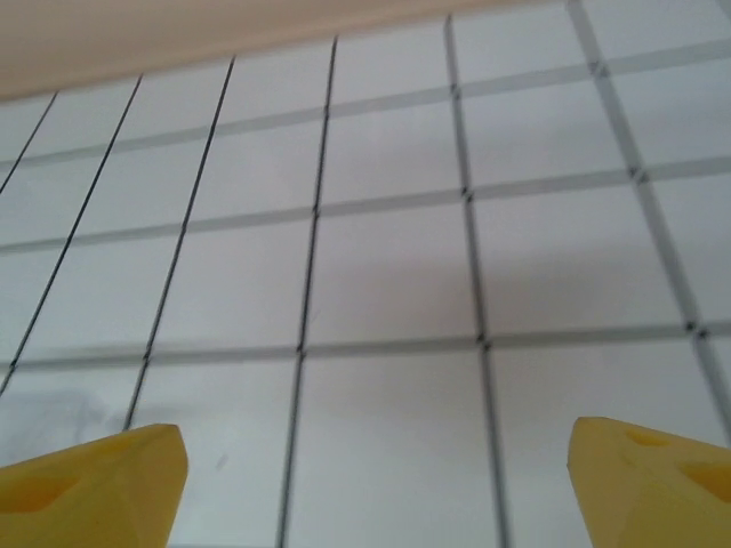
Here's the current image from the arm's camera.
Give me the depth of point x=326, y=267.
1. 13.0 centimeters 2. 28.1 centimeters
2

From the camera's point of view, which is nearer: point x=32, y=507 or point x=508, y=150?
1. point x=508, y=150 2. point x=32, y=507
2

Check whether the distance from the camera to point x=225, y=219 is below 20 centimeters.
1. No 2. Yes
1

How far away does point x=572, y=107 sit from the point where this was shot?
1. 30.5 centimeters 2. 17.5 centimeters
1

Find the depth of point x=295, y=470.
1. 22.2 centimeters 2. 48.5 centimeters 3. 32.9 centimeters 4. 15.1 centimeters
1

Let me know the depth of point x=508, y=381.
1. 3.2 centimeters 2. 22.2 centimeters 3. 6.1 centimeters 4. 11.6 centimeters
2

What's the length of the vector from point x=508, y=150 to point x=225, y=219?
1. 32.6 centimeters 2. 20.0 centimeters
2

